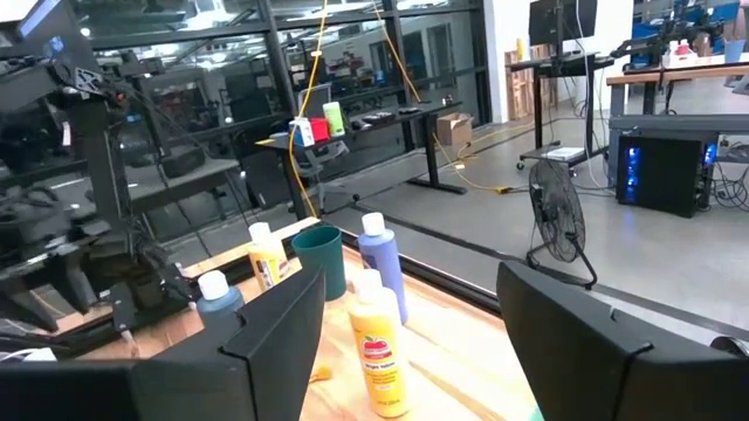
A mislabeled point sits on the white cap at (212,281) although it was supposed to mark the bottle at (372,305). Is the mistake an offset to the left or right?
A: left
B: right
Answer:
A
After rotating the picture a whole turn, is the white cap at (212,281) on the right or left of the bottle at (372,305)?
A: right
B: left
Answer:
B
